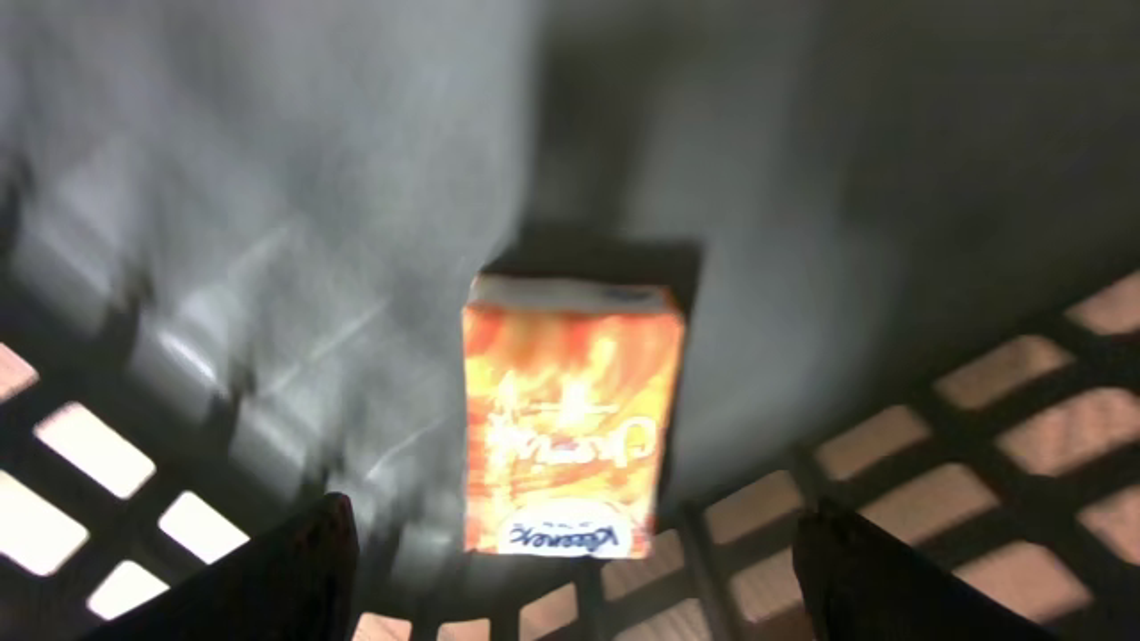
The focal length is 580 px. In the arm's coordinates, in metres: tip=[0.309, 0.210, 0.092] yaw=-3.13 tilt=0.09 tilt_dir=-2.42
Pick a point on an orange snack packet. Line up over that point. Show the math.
Orange snack packet: at (572, 340)
Going straight down, the gripper lands at: (555, 387)
Gap right in the picture ≈ 0.004 m
Gap up in the picture ≈ 0.012 m
Picture right, in the arm's axes = (cos(yaw), sin(yaw)) = (cos(-3.13), sin(-3.13)) = (-1.000, -0.012)
Picture up, in the arm's axes = (-sin(yaw), cos(yaw)) = (0.012, -1.000)
Move = gap right * picture right + gap up * picture up = 0.004 * (-1.000, -0.012) + 0.012 * (0.012, -1.000) = (-0.004, -0.012) m
New position = tip + move = (0.309, 0.210) + (-0.004, -0.012) = (0.305, 0.198) m
Length of the move = sqrt((-0.004)^2 + (-0.012)^2) = 0.013 m
Lined up before moving (within 0.02 m)? 0.013 < 0.02, so yes
